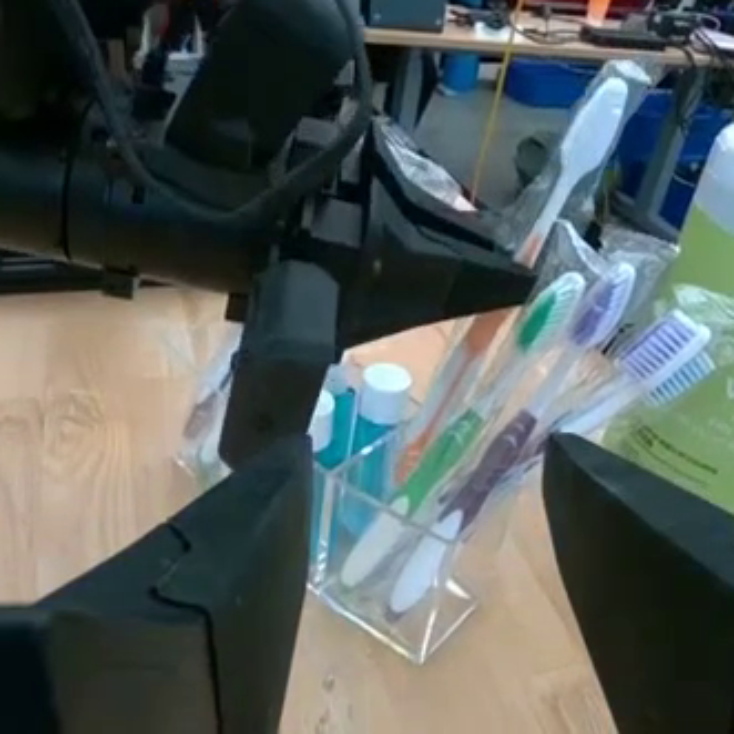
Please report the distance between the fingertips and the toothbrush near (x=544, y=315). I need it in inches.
5.2 inches, roughly.
